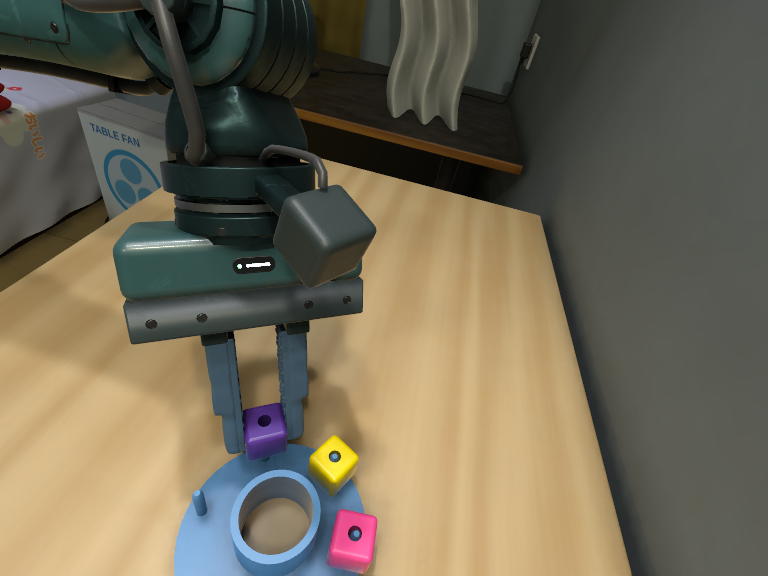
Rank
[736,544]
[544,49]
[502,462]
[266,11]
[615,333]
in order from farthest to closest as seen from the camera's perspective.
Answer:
[544,49] > [615,333] > [502,462] > [736,544] > [266,11]

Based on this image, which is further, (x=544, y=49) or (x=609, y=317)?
(x=544, y=49)

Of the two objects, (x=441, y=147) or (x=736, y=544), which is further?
(x=441, y=147)

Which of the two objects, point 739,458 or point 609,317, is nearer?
point 739,458

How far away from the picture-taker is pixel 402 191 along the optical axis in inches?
24.42

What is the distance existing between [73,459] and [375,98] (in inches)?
40.50

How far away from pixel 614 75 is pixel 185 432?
25.20 inches

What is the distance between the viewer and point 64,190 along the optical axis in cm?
154.4

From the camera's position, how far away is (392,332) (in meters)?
0.383

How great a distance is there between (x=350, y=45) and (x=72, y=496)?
1562 millimetres

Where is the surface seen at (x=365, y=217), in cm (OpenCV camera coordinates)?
(-0.6, -2.3, 13.2)

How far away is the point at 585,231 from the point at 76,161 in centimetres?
187.2

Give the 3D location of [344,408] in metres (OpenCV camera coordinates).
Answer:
(-0.031, 0.094, 0.310)

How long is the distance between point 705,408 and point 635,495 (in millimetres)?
87

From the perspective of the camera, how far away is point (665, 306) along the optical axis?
31.0 centimetres

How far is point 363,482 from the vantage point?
0.270m

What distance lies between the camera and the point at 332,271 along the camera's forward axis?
0.133m

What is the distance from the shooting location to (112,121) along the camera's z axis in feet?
4.456

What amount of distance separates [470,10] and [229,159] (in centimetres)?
90.9

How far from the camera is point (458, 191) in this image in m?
1.269

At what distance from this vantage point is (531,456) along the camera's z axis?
0.309 m

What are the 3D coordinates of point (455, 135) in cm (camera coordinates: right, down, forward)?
(17.0, -36.3, 94.2)

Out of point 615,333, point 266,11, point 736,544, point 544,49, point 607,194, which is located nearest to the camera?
point 266,11
